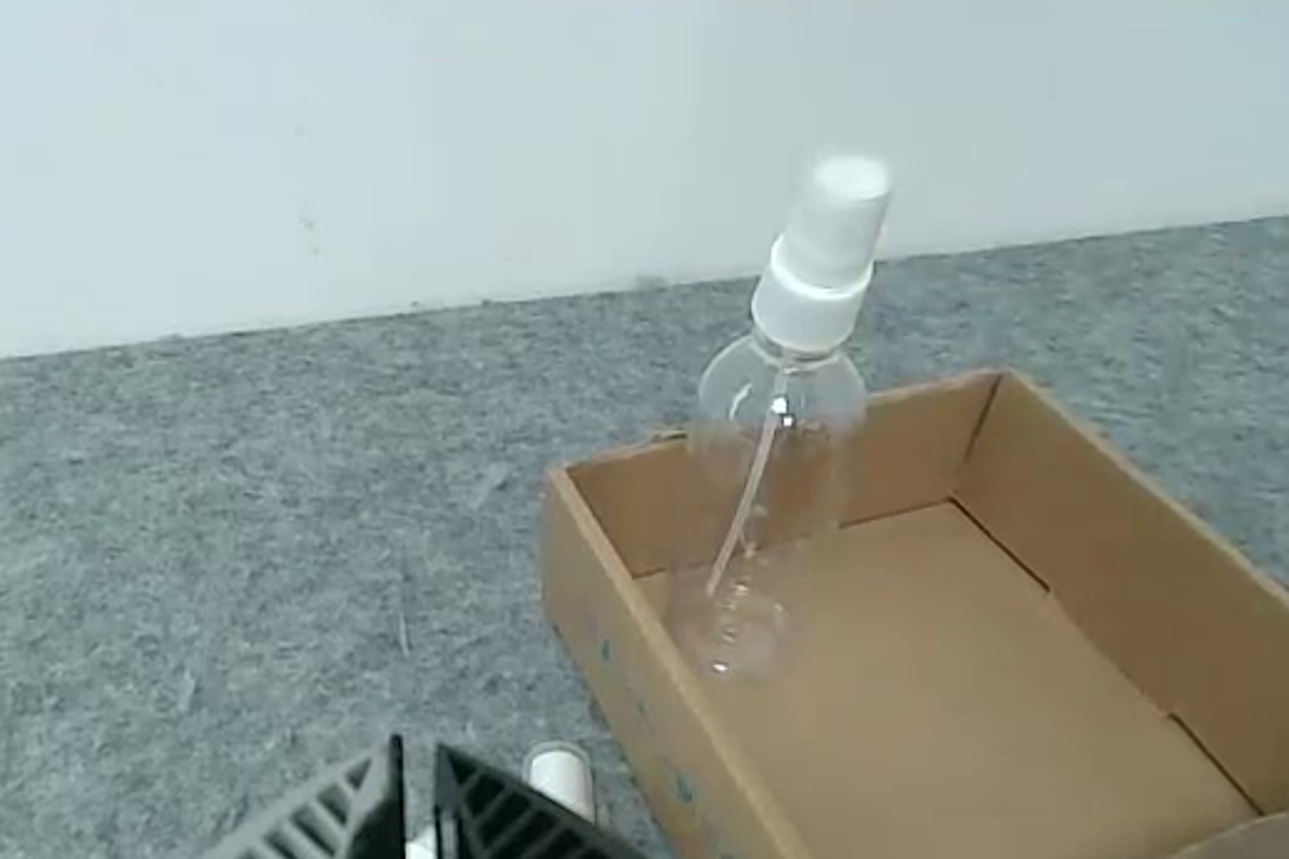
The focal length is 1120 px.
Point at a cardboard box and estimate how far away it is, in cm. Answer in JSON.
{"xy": [693, 720], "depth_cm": 24.2}
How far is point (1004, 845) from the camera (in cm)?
27.9
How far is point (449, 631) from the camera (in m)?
0.321
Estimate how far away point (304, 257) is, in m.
0.416
